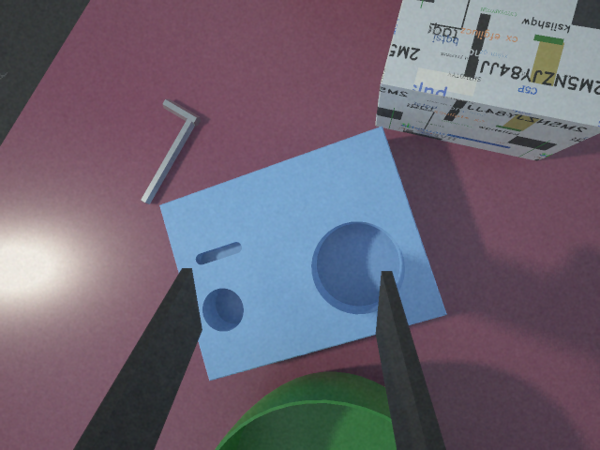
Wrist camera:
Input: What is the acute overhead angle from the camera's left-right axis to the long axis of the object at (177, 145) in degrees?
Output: Roughly 59 degrees.
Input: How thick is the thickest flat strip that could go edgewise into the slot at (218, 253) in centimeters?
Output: Roughly 0.5cm.
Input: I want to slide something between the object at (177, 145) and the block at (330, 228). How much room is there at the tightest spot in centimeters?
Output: Roughly 1.6cm.
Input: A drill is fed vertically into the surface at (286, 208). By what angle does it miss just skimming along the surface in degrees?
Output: Roughly 90 degrees.
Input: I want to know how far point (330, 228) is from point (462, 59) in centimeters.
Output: Roughly 7.7cm.
